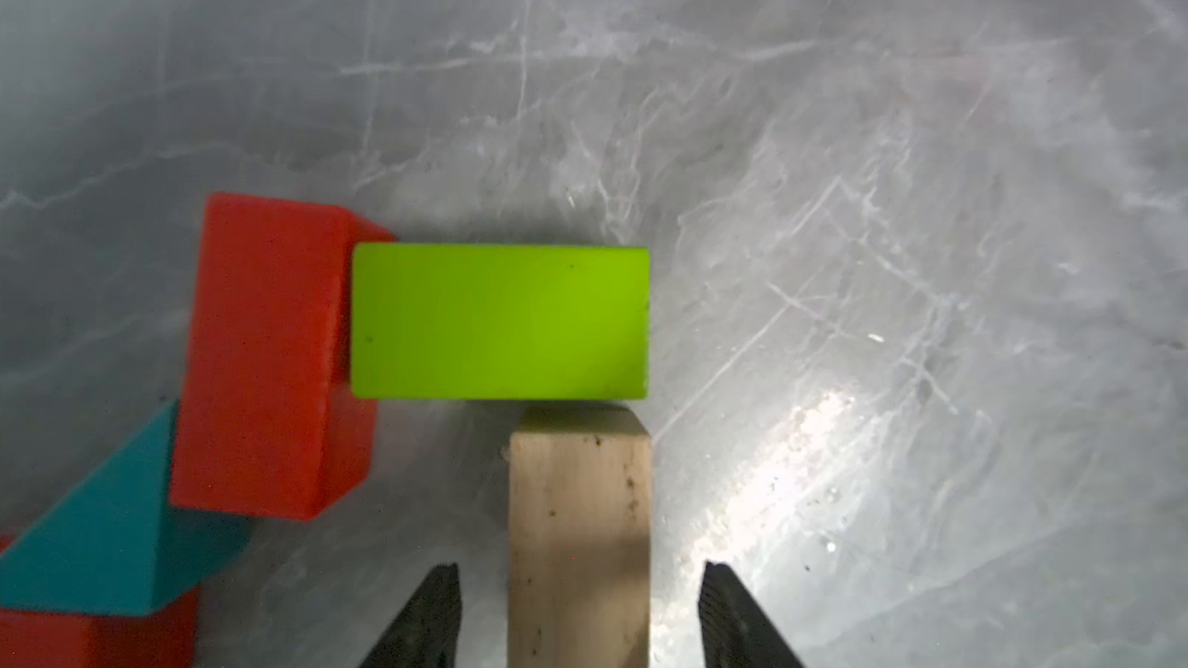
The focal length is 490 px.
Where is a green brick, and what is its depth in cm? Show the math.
Position in the image: (499, 322)
Edges: (351, 321), (650, 323)
Apparent size = sqrt((650 - 351)^2 + (323 - 321)^2) = 299 px
Real size: about 5.9 cm
Distance = focal length * real size / apparent size = 490 * 5.9 / 299 = 9.7 cm
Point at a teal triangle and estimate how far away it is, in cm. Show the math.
Position in the image: (100, 553)
Edges: (63, 498), (161, 608)
Apparent size = sqrt((161 - 63)^2 + (608 - 498)^2) = 147 px
Real size: about 2.8 cm
Distance = focal length * real size / apparent size = 490 * 2.8 / 147 = 9.3 cm
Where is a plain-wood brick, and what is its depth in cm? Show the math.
Position in the image: (579, 553)
Edges: (509, 575), (650, 576)
Apparent size = sqrt((650 - 509)^2 + (576 - 575)^2) = 141 px
Real size: about 2.6 cm
Distance = focal length * real size / apparent size = 490 * 2.6 / 141 = 9.0 cm
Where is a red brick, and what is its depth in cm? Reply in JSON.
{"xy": [266, 356], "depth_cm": 9.7}
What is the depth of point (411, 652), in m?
0.07
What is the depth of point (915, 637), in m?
0.13
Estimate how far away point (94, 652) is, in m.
0.10
